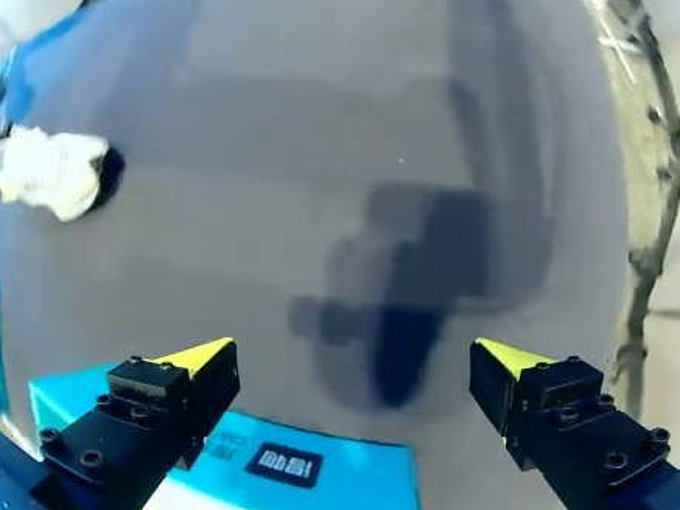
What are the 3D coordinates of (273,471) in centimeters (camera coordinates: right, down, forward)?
(-5.6, 17.8, 22.3)

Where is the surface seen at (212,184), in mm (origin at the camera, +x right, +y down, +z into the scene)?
(-140, -74, 334)

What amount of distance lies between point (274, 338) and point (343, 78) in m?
0.28

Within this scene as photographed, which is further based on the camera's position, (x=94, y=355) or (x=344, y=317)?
(x=94, y=355)

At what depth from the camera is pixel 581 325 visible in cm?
27.9

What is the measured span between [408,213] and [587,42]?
1.239 feet

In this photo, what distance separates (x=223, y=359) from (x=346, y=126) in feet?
0.92

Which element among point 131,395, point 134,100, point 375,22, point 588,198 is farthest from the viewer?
point 134,100

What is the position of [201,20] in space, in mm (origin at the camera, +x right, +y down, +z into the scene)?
(-208, -330, 356)

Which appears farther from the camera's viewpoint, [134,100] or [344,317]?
[134,100]

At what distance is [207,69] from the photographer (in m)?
0.35

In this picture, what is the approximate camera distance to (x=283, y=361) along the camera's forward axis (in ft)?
1.03

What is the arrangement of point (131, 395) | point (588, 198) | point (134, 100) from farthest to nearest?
point (134, 100) → point (588, 198) → point (131, 395)

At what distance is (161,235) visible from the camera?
0.34 meters

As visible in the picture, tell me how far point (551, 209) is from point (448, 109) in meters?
0.15

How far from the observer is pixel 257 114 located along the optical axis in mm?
333

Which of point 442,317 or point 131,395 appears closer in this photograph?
point 131,395

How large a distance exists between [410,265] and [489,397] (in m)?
0.22

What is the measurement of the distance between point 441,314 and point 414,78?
25.0 cm

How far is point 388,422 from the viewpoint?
11.70 inches

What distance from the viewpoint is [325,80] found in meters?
0.33

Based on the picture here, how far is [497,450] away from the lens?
28.1cm

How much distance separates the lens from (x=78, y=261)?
1.162 ft
